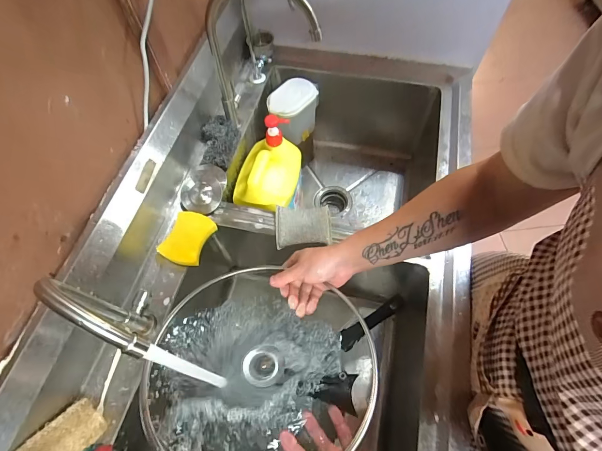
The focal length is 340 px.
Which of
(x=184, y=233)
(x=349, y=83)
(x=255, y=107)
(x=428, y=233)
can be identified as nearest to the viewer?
(x=428, y=233)

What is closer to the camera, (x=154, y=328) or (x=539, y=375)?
(x=539, y=375)

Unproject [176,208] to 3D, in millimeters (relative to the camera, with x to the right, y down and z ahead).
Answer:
(-258, -36, 697)

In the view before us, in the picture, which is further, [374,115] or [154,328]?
[374,115]

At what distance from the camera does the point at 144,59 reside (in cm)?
62.1

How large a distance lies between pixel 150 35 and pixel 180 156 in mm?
255

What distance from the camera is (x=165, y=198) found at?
70.3 cm

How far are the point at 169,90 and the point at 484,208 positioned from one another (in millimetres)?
623

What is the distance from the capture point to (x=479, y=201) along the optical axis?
421 millimetres

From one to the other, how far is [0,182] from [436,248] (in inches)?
22.82

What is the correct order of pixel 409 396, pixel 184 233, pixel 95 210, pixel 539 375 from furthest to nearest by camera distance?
pixel 409 396 > pixel 184 233 > pixel 95 210 > pixel 539 375

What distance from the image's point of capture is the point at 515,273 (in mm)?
444

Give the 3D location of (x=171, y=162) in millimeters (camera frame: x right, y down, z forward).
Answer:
(-284, -137, 732)

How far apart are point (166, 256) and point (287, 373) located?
12.62 inches

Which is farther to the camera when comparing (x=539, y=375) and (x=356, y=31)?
(x=356, y=31)

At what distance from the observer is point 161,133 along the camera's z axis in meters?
0.643

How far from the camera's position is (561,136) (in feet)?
0.935

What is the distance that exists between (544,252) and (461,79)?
2.025ft

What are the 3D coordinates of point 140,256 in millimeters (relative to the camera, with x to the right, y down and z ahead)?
(-311, 60, 649)

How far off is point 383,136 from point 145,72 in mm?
789

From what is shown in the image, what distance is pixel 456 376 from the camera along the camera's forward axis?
54.0 centimetres

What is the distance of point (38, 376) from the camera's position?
0.464 metres

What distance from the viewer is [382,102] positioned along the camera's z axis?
1.049m
